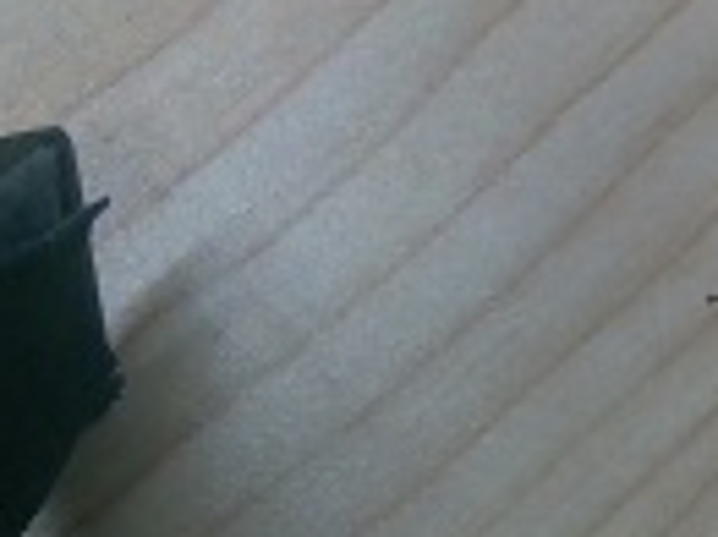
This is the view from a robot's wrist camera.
Operator: camera to the surface at <183, 221> distance pls
Answer in mm. Return JSON.
Robot: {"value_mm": 105}
Operator: Please give distance of the surface at <468, 227> from the surface at <106, 517>. Answer in mm. Return JSON.
Robot: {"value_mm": 36}
Operator: Range to the surface at <84, 473>? Answer in mm. Return JSON.
Robot: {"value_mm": 99}
Operator: Q: distance between the surface at <556, 391> and the surface at <589, 13>? Answer in mm. Return JSON.
Robot: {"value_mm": 35}
Operator: Is the surface at <589, 13> more in the foreground than the surface at <46, 484>? Return JSON.
Robot: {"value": false}
